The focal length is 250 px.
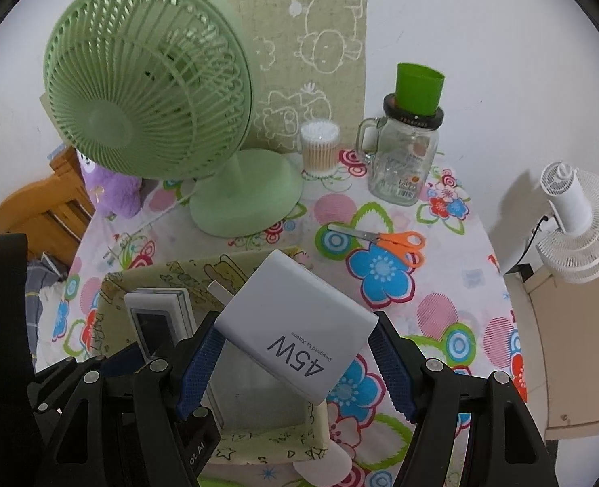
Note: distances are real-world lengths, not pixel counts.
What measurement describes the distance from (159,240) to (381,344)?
1.134 feet

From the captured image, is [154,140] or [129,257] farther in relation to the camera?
[129,257]

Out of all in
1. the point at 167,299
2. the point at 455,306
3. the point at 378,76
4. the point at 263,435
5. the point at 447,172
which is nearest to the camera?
the point at 167,299

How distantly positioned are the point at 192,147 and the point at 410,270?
0.259 m

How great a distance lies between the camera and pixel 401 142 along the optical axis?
0.814 ft

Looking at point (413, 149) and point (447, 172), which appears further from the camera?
point (447, 172)

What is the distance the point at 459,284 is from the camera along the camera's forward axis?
0.256 meters

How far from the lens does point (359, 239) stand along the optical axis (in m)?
0.304

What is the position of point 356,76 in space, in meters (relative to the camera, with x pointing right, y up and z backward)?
(0.085, 0.250, -0.306)

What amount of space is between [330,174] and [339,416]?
0.322m

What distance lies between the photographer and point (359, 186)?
35.4cm

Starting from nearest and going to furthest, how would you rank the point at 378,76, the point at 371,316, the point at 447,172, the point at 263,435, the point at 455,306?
the point at 371,316 < the point at 263,435 < the point at 455,306 < the point at 378,76 < the point at 447,172

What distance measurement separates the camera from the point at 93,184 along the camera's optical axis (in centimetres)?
30.3

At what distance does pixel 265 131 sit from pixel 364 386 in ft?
1.293

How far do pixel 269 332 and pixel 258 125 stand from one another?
37.1cm

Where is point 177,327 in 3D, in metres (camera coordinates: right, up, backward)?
(-0.073, -0.050, -0.130)

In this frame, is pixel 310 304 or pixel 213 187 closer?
pixel 310 304

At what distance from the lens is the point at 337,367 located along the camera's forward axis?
0.088m

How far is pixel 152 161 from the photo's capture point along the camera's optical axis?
174mm

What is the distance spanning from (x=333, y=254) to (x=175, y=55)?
256 millimetres

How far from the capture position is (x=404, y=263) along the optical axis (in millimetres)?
279

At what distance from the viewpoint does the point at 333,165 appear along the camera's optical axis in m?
0.357

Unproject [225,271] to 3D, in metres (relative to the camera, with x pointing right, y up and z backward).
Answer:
(-0.060, -0.022, -0.195)
